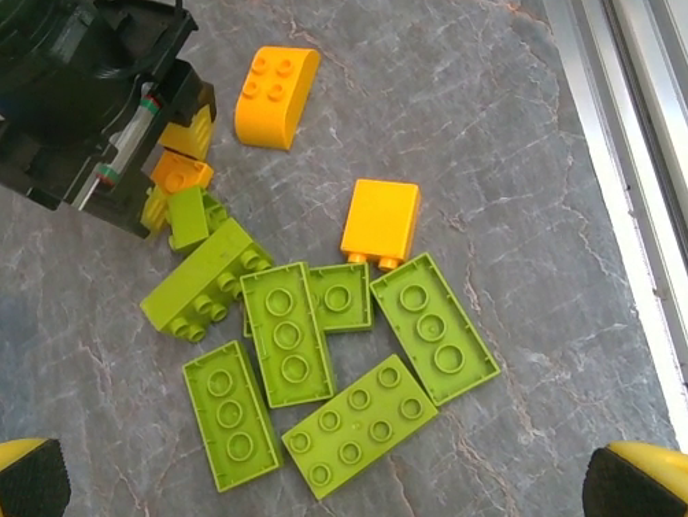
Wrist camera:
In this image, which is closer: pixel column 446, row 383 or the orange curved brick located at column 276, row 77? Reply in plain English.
In the comparison between pixel column 446, row 383 and the orange curved brick located at column 276, row 77, the closer to the camera is pixel column 446, row 383.
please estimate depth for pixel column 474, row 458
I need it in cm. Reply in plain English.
Measured from the camera, pixel column 474, row 458 is 23.4 centimeters away.
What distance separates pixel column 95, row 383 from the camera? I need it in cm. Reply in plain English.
The distance from the camera to pixel column 95, row 383 is 29.0 centimeters.
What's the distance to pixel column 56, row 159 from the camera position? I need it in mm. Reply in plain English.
From where the picture was taken, pixel column 56, row 159 is about 219 millimeters away.
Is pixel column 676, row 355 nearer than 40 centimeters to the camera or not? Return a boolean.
True
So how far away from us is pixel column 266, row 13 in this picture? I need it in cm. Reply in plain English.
The camera sees pixel column 266, row 13 at a depth of 34.6 centimeters.
